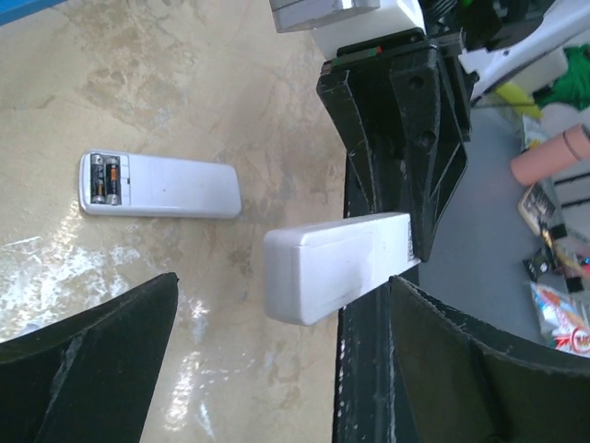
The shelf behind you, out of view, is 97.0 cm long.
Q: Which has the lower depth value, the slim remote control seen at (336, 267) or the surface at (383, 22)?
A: the slim remote control seen at (336, 267)
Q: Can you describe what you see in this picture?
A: A white remote with its batteries exposed lies on a glossy beige surface while a black robotic gripper holds a white, blocky object nearby, with assorted items blurred in the background.
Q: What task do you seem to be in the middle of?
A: Handling a remote's batteries or cover
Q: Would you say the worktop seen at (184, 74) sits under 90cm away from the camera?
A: yes
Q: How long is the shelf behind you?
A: The shelf is 97.0 cm long.
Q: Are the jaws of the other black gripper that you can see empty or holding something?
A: They are holding a white object.
